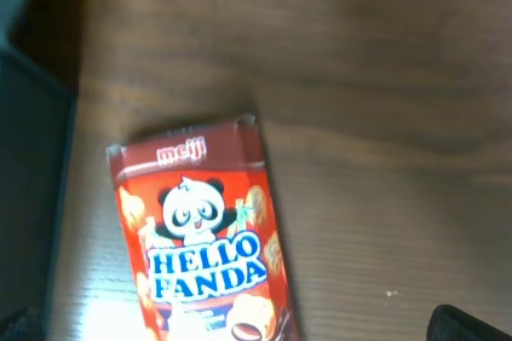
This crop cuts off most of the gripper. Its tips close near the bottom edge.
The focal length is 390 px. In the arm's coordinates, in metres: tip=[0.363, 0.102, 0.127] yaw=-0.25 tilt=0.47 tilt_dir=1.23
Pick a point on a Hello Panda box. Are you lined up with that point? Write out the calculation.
Hello Panda box: pixel (189, 175)
Where the gripper would land: (221, 274)
Offset right in the image ≈ -0.016 m
Offset up in the image ≈ 0.047 m
Image right, in the arm's axes = (cos(yaw), sin(yaw)) = (cos(-0.25), sin(-0.25)) = (0.969, -0.247)
Image up, in the arm's axes = (-sin(yaw), cos(yaw)) = (0.247, 0.969)
Move = offset right * image right + offset up * image up = -0.016 * (0.969, -0.247) + 0.047 * (0.247, 0.969) = (-0.004, 0.049) m
New position = tip + move = (0.363, 0.102) + (-0.004, 0.049) = (0.359, 0.151) m
Length of the move = sqrt((-0.004)^2 + 0.049^2) = 0.049 m
Lined up (within 0.02 m)? 0.049 >= 0.02, so no
